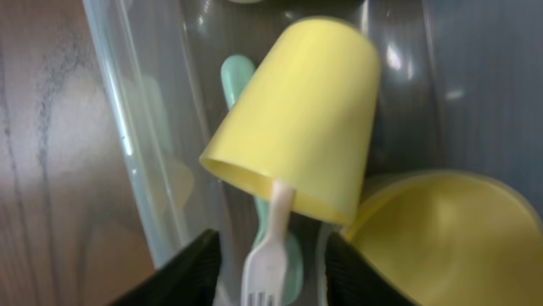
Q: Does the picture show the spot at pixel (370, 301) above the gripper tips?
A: No.
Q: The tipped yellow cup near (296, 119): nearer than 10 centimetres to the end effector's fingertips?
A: Yes.
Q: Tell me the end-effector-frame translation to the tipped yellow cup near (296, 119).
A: 1.0 centimetres right, 3.9 centimetres up, 2.9 centimetres forward.
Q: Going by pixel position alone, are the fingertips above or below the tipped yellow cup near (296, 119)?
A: Below.
